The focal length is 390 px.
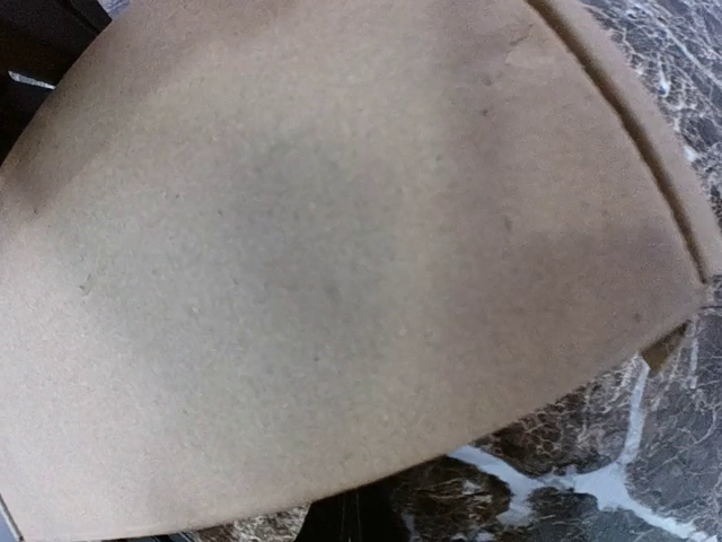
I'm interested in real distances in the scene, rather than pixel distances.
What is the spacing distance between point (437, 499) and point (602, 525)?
0.174 ft

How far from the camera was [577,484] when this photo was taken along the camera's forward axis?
0.271 feet

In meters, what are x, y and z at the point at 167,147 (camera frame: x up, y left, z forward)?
(0.022, 0.033, 0.062)

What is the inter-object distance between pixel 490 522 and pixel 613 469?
3.8 cm

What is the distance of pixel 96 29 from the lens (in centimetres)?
6.6

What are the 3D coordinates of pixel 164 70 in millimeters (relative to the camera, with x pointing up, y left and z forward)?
(40, 37, 63)

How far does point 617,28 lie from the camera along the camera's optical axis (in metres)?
0.077

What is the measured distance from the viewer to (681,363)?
75 mm

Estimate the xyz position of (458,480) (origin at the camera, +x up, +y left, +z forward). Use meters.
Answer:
(-0.056, -0.029, 0.091)

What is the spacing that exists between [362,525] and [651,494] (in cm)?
8.9

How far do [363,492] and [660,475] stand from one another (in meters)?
0.088

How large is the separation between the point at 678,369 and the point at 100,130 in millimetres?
150

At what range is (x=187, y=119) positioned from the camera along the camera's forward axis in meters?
0.062

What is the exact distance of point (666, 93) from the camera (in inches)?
2.94

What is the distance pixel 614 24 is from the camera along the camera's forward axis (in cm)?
7.8

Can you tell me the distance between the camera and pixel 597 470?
0.081 meters

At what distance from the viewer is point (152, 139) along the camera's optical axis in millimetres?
63

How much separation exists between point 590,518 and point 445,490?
4.6 cm
